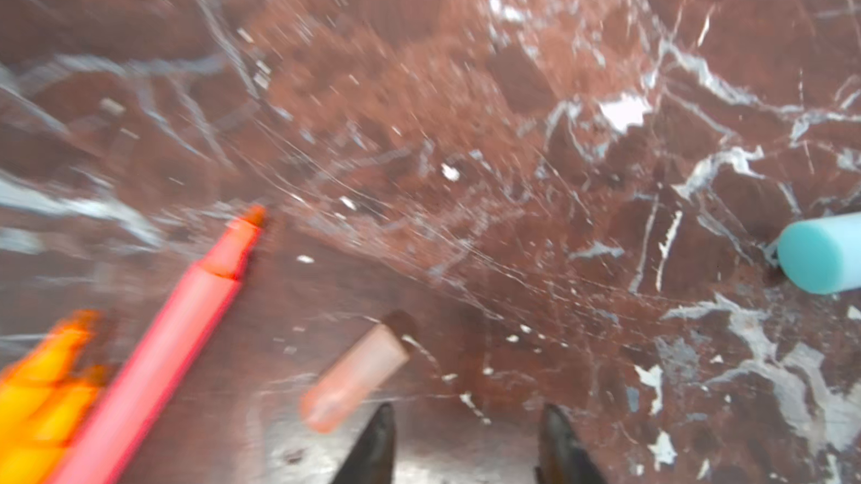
(1) Which way to the pale pen cap at <354, 386> from the tool tip, left or right?
Solution: My answer: left.
(2) How should I move, left or right, to get my gripper in line with the red-pink pen at <167, 361>?
Solution: Looks like left.
(3) Would the gripper still be short of the red-pink pen at <167, 361> after advancing 5.5 centimetres in the direction it points? (yes/no)
Solution: no
(4) find the forward offset of the pale pen cap at <354, 386> from the fingertips along the tool axis
Solution: The pale pen cap at <354, 386>: 3.1 centimetres.
